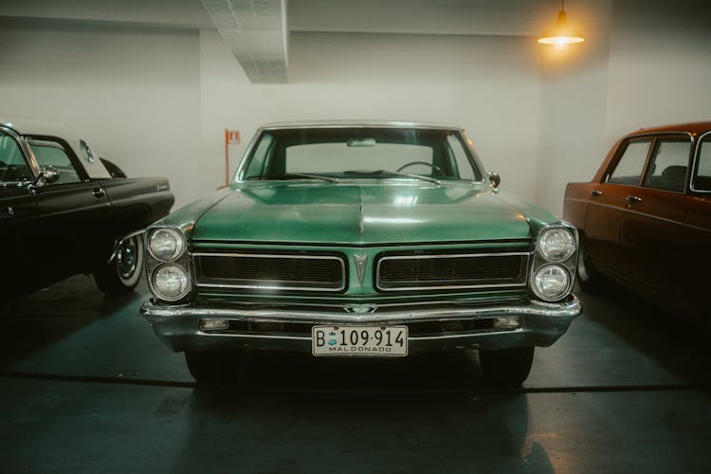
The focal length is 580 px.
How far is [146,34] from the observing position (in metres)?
9.95

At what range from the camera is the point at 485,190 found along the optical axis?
3.28 meters

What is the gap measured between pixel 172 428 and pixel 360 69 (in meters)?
8.30

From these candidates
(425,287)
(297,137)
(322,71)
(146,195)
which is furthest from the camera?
(322,71)

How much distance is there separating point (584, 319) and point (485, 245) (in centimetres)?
229

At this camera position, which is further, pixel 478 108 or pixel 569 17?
pixel 478 108

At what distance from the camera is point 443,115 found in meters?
9.98

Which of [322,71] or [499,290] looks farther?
[322,71]

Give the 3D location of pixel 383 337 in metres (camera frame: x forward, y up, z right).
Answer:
(2.28, -0.39, 0.11)

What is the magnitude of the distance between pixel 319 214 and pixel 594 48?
21.1ft

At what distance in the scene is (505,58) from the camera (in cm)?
995

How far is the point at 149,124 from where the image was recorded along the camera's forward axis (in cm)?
1005

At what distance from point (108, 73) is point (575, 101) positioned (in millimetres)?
7556

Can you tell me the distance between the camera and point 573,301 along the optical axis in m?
2.46

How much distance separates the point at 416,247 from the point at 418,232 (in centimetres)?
6

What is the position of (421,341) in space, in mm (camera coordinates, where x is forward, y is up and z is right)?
(2332, -418, 263)

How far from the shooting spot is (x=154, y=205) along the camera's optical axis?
5016 millimetres

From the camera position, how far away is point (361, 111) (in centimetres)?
995

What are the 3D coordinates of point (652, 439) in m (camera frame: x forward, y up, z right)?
(2.38, -0.83, 1.21)

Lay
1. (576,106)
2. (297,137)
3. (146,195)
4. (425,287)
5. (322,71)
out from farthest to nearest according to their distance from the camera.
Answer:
(322,71) > (576,106) > (146,195) > (297,137) > (425,287)

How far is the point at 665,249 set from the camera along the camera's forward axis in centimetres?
345

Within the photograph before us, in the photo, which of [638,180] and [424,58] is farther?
[424,58]

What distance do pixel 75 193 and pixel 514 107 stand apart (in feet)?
25.5
